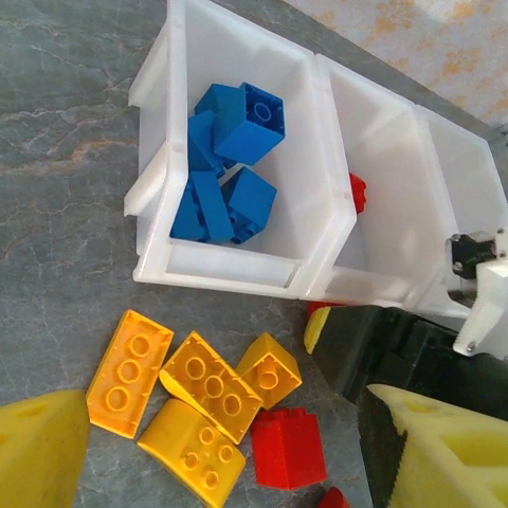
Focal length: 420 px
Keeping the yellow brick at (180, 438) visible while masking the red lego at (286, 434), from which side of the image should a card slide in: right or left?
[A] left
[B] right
[B] right
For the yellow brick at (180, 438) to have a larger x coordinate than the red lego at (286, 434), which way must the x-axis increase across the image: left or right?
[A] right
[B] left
[B] left
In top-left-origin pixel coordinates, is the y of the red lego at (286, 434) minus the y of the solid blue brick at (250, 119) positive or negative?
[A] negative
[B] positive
[B] positive
